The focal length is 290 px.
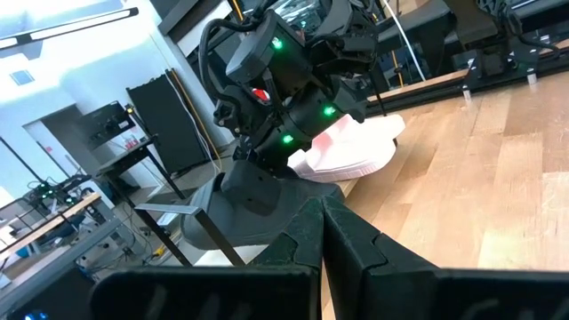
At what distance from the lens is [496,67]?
590 millimetres

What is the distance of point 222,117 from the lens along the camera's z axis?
329mm

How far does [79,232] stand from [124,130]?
1.161m

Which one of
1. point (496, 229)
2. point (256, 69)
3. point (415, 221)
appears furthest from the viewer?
point (415, 221)

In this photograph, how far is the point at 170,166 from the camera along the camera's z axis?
16.308 feet

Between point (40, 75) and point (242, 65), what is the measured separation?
497.6cm

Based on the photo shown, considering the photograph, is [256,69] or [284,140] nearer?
[256,69]

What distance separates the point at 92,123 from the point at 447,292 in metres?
3.605

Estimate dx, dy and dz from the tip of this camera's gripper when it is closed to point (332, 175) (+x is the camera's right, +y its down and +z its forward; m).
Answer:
(0.066, 0.001, 0.372)

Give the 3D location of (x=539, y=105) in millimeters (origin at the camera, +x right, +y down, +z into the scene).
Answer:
(425, -98, 481)

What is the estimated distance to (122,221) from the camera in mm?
3101

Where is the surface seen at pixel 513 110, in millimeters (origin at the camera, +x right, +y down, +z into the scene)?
(400, -93, 504)

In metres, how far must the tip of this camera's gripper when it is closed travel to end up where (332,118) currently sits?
0.225

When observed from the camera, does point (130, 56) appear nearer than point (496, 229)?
No

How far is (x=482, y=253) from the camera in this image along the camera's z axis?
0.981 ft

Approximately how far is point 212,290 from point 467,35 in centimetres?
68.1

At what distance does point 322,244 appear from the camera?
7.2 cm

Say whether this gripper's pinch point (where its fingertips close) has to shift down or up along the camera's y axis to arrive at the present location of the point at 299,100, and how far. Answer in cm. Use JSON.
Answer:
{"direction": "up", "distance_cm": 9.0}

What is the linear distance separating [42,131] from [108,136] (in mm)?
1201

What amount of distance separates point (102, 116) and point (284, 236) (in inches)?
140.39

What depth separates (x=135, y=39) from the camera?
431.4 cm

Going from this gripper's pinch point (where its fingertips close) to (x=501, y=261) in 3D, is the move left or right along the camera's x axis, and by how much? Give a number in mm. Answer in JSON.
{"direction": "right", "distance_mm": 201}

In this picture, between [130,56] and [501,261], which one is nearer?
[501,261]

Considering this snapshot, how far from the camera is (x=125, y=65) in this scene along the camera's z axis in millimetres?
4361

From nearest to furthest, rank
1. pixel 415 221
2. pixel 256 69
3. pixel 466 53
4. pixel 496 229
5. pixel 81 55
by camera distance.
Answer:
pixel 256 69 → pixel 496 229 → pixel 415 221 → pixel 466 53 → pixel 81 55

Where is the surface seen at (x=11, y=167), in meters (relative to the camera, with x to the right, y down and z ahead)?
(-2.893, 0.042, 2.990)

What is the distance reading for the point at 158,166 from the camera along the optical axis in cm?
357.6
